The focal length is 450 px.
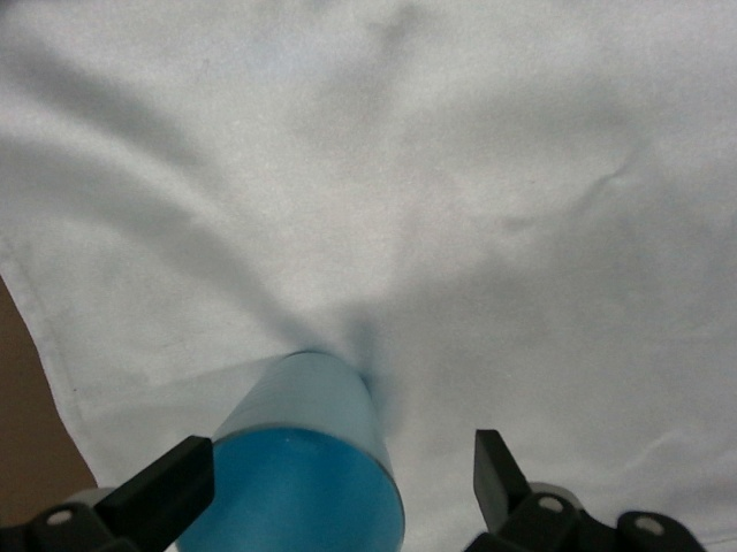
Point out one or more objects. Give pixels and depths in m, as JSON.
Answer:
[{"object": "blue cup", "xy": [302, 472], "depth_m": 0.146}]

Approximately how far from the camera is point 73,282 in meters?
0.208

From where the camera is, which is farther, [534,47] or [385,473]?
[534,47]

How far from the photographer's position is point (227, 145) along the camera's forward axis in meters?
0.191

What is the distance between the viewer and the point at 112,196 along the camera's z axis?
0.639ft

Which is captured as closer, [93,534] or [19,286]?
[93,534]

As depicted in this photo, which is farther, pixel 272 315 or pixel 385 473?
pixel 272 315

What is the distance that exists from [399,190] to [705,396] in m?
0.185

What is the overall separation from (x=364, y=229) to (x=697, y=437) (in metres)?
0.200

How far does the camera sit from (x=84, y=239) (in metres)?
0.202

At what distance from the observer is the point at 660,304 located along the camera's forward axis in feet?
0.694

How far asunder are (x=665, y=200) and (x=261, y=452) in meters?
0.200

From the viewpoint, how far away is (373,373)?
0.717 ft

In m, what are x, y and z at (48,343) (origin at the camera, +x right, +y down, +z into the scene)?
(-0.158, 0.031, 0.216)

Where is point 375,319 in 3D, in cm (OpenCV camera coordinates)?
(0.2, 1.8, 21.2)

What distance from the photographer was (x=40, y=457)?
0.232 m

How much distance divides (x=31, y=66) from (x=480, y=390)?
23.8cm

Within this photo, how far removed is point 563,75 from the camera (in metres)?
0.187
